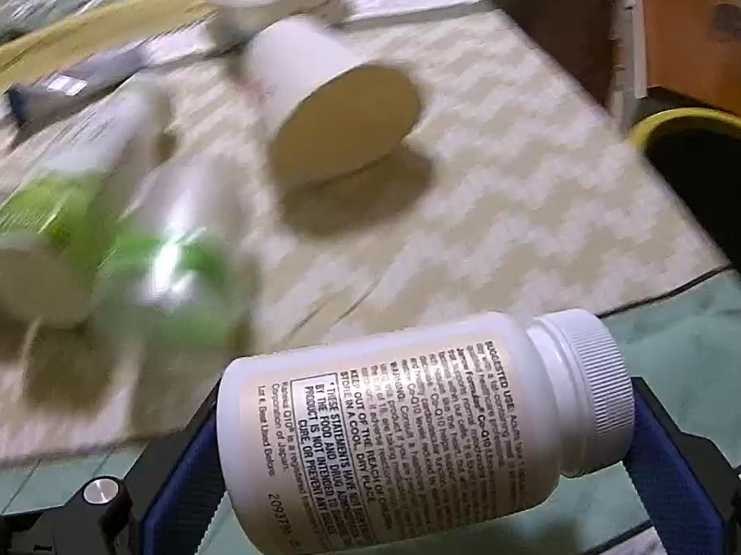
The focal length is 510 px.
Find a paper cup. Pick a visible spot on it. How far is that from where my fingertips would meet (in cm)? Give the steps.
Where the fingertips would meet: pixel (422, 387), depth ~ 13.1 cm
Paper cup: pixel (335, 110), depth ~ 22.0 cm
Ahead = object depth - fingertip depth = 22.0 - 13.1 = 8.9 cm
Right of the fingertips ~ -3.9 cm
Down from the fingertips ~ -10.1 cm
Straight-line distance = sqrt(ahead**2 + right**2 + down**2) = sqrt(8.9**2 + (-3.9)**2 + (-10.1)**2) = 14.0 cm
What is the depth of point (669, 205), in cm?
24.0
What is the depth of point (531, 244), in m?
0.23
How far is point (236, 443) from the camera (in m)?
0.09
